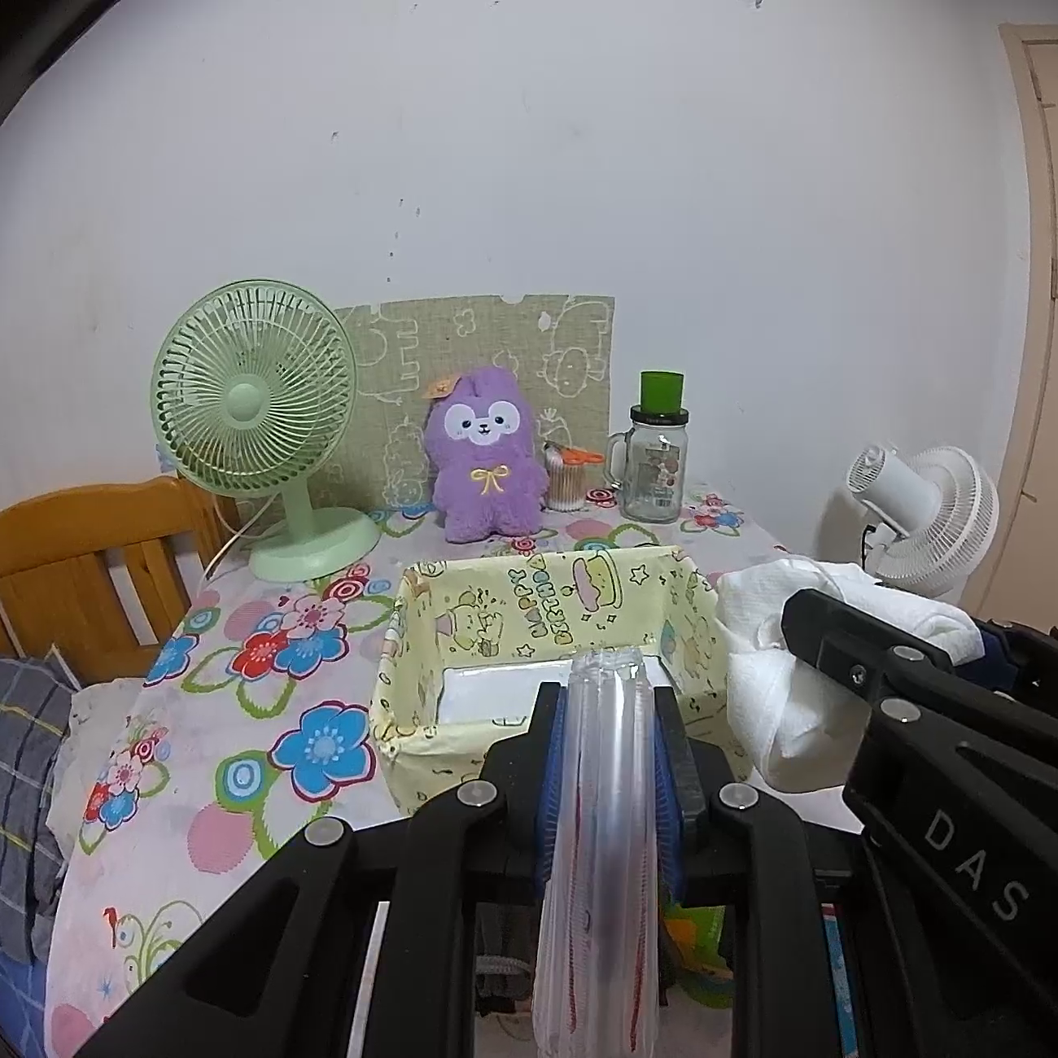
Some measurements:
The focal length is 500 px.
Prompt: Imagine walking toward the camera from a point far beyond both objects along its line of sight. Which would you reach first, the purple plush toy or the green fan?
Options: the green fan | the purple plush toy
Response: the purple plush toy

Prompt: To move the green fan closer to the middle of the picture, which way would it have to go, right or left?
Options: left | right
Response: right

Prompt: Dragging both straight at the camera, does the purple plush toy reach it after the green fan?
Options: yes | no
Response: yes

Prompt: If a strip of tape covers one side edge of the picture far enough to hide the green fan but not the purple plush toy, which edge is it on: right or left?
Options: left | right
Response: left

